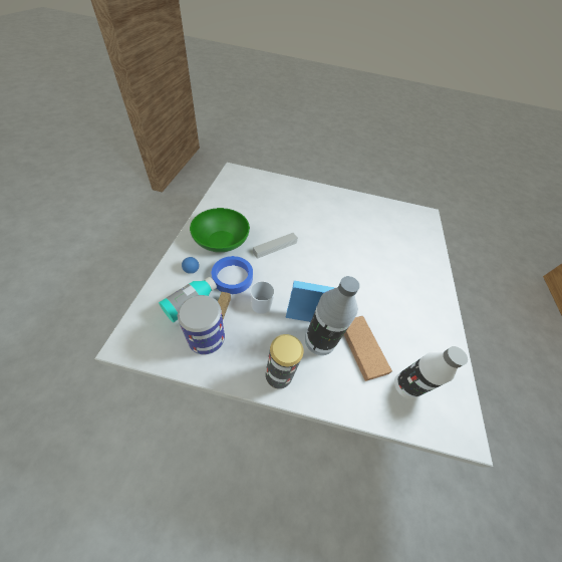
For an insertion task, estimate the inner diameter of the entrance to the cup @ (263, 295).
49 millimetres

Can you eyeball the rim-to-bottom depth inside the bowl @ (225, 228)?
46 millimetres

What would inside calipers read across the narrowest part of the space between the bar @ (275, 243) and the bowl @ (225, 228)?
25 millimetres

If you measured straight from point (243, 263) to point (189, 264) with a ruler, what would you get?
125 millimetres

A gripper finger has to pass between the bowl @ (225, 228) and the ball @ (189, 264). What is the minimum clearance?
33 millimetres

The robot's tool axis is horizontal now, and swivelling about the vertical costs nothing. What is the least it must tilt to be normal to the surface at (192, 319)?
90°

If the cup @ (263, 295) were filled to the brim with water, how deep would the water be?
55 millimetres

